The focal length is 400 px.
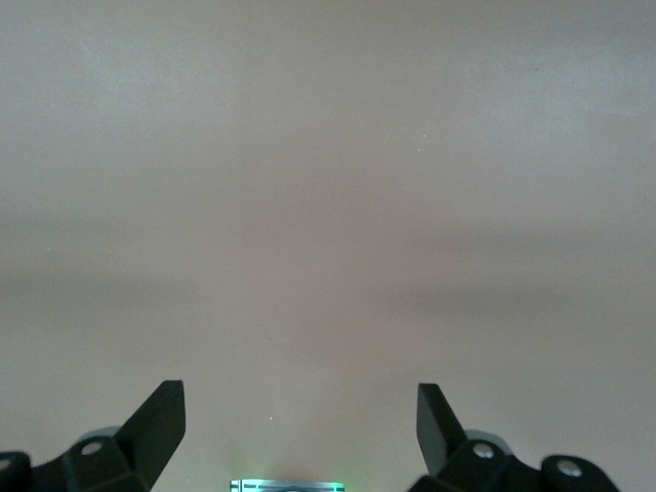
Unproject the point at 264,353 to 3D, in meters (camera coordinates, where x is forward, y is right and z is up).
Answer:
(0.601, -0.099, -0.160)

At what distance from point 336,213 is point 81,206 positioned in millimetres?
353

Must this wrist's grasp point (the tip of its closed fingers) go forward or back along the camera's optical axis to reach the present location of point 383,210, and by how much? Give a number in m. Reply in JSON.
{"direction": "forward", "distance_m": 0.384}

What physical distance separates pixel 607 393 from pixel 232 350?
58.9 cm

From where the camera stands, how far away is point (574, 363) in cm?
60.6

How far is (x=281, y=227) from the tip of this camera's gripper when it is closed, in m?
0.403

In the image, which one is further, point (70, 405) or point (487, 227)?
point (70, 405)

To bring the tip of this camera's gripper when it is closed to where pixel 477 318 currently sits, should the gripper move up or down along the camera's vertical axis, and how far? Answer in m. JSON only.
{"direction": "down", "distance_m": 0.045}

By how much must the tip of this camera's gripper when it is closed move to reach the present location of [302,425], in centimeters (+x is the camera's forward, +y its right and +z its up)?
(47.1, -3.4, -22.7)

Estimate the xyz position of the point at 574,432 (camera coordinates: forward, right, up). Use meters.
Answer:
(0.635, 0.394, -0.298)

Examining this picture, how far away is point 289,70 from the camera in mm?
503

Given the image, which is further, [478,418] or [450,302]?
[478,418]

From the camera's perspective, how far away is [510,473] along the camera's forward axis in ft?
0.327

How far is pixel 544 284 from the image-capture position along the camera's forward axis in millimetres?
575

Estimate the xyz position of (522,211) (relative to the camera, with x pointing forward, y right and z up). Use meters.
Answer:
(0.549, 0.267, 0.050)

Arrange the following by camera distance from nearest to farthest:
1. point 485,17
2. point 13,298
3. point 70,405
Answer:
point 485,17
point 13,298
point 70,405

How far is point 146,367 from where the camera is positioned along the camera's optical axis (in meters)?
0.606

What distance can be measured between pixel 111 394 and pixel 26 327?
0.160 m

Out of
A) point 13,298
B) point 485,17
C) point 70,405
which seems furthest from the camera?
point 70,405

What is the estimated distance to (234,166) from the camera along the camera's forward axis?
53.2 centimetres

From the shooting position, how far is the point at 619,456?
0.645 meters

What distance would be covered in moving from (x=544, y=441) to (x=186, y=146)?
71.3 centimetres

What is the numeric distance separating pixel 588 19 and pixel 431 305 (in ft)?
1.375

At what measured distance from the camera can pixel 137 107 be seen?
51.3 cm

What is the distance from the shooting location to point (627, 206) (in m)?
0.548

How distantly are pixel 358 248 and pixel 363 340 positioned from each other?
14.4cm

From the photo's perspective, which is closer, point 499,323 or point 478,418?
point 499,323
